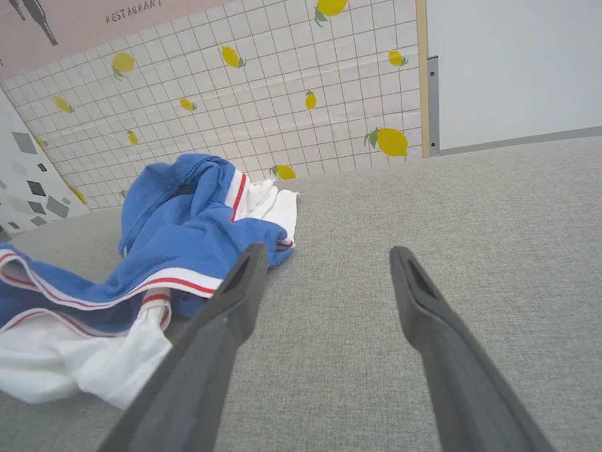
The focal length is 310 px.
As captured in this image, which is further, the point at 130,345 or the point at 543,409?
the point at 130,345

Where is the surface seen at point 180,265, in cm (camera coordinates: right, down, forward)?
(-8.6, 2.8, 22.8)

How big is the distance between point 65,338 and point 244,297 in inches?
7.54

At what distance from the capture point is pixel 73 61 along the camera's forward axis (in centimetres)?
89.5

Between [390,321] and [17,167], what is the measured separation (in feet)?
4.960

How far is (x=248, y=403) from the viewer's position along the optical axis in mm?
182

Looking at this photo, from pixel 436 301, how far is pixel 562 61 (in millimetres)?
1135

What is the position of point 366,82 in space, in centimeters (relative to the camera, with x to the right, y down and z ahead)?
(17.2, -37.2, 79.3)

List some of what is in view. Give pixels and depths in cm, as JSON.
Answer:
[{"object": "garment", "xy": [178, 238], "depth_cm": 24.8}]

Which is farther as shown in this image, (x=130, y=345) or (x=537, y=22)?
(x=537, y=22)

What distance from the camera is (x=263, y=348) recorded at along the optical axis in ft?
0.681

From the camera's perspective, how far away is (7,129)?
1.074 metres

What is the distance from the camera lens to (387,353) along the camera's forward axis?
7.16 inches

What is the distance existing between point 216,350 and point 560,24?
45.71 inches

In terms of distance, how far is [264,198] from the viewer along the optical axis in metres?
0.358

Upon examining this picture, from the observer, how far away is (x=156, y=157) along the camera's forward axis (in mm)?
1040

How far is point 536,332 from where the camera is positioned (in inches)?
6.54

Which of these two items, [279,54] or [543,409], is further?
[279,54]
